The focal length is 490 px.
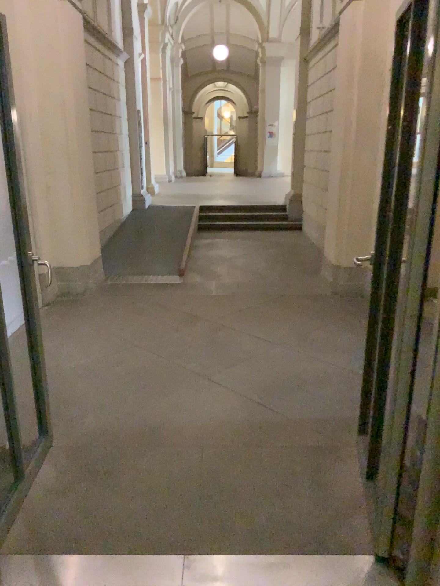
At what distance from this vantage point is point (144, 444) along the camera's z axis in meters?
2.65

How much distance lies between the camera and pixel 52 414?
291 centimetres

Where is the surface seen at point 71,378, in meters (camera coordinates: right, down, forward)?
(-1.04, 0.64, 3.40)

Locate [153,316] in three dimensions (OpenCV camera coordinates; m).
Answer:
(-0.61, 0.27, 4.55)

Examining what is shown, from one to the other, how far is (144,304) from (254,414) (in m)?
2.18

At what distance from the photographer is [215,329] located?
4246 millimetres

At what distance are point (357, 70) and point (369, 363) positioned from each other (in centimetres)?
367

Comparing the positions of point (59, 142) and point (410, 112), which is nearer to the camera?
point (410, 112)

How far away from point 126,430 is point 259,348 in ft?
4.73

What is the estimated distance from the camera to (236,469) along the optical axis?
2.45 m

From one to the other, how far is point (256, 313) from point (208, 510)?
8.44 feet

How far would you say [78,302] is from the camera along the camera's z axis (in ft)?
15.9

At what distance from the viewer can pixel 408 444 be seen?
183cm

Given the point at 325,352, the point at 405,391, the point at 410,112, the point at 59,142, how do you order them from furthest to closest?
1. the point at 59,142
2. the point at 325,352
3. the point at 410,112
4. the point at 405,391

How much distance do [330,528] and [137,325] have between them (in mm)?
2659

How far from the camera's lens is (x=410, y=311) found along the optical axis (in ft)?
5.37

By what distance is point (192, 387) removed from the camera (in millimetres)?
3283

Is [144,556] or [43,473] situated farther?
[43,473]

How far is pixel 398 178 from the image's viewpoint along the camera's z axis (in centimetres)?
191

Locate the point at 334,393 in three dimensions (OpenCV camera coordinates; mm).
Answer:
(761, 707, 3201)

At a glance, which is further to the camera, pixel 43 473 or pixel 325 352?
pixel 325 352

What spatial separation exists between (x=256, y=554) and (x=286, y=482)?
0.46 meters

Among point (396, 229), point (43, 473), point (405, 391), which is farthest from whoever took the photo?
point (43, 473)
